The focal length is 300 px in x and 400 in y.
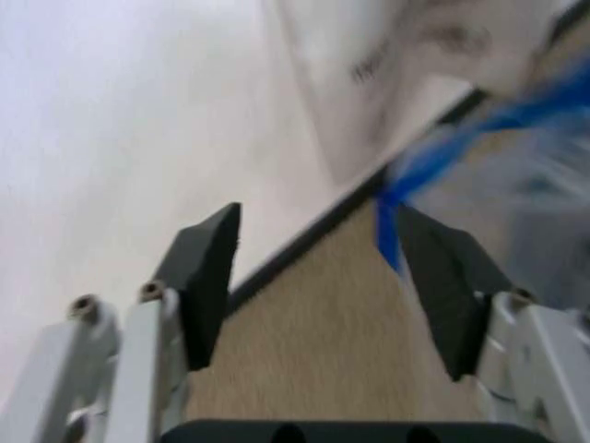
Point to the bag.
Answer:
(443,151)

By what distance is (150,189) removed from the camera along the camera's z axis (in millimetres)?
356

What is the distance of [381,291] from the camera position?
54.1 cm

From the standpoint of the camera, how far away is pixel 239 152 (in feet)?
1.278

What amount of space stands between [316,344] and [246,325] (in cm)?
14.4

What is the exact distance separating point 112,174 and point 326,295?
384 mm

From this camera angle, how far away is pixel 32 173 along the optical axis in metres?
0.285

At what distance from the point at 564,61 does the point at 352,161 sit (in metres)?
0.533

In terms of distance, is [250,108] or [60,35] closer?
[60,35]

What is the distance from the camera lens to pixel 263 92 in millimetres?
355

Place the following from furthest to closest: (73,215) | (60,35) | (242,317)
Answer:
(242,317)
(73,215)
(60,35)

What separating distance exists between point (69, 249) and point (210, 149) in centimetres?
18.8

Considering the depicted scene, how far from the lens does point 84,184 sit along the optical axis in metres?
0.314

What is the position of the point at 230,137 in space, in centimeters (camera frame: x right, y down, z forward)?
(-7.6, -8.1, 37.0)

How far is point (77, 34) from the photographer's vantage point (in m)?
0.242

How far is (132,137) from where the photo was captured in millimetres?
312

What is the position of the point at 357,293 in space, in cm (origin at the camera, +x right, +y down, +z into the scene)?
(12.0, 9.4, 55.4)
